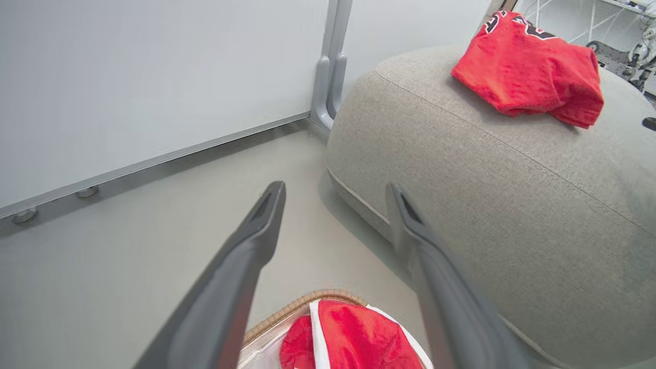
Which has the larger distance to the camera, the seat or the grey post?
the grey post
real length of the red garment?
about 17.8cm
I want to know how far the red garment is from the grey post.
about 48.7cm
